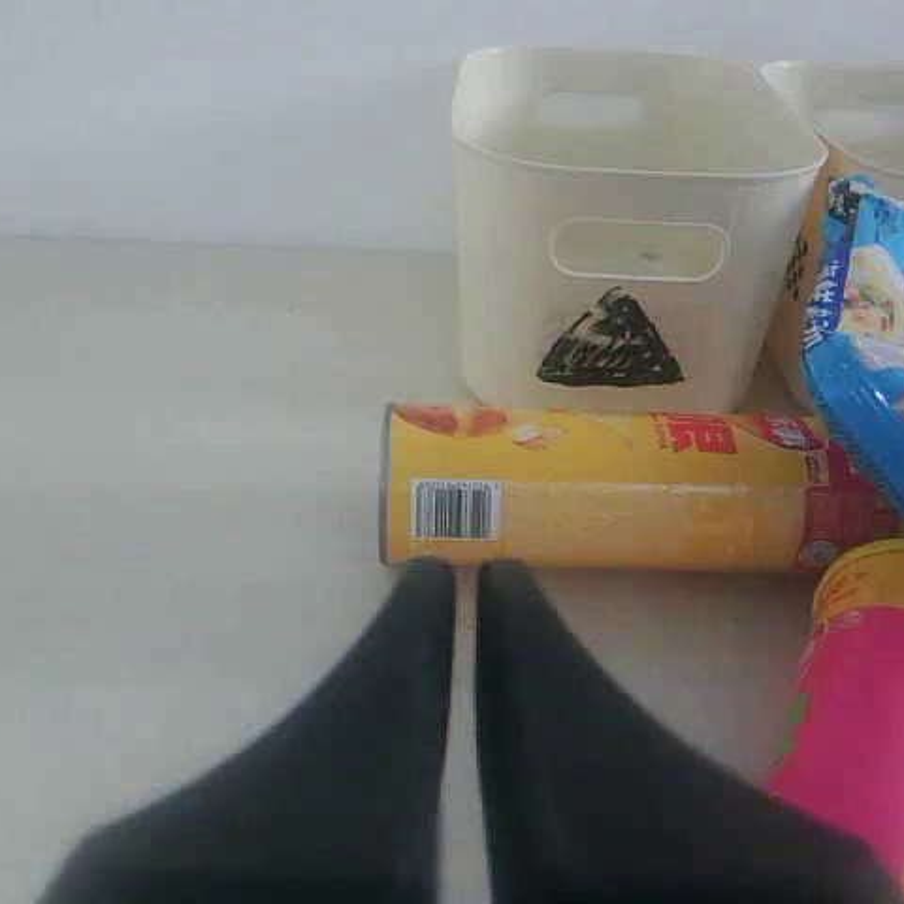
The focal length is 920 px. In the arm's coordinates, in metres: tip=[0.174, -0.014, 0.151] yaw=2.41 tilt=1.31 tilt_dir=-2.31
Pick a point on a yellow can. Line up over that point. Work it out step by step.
Yellow can: pixel (614, 490)
Going straight down, the gripper lands: below the picture
Error right in the picture ≈ 0.053 m
Error up in the picture ≈ 0.179 m
Picture right, in the arm's axes = (cos(yaw), sin(yaw)) = (cos(2.41), sin(2.41)) = (-0.744, 0.668)
Picture up, in the arm's axes = (-sin(yaw), cos(yaw)) = (-0.668, -0.744)
Move = error right × picture right + error up × picture up = 0.053 × (-0.744, 0.668) + 0.179 × (-0.668, -0.744) = (-0.159, -0.098) m
New position = tip + move = (0.174, -0.014) + (-0.159, -0.098) = (0.015, -0.112) m
Distance to move = √((-0.159)² + (-0.098)²) = 0.187 m
Already lined up (within 0.02 m)? 0.187 ≥ 0.02, so no
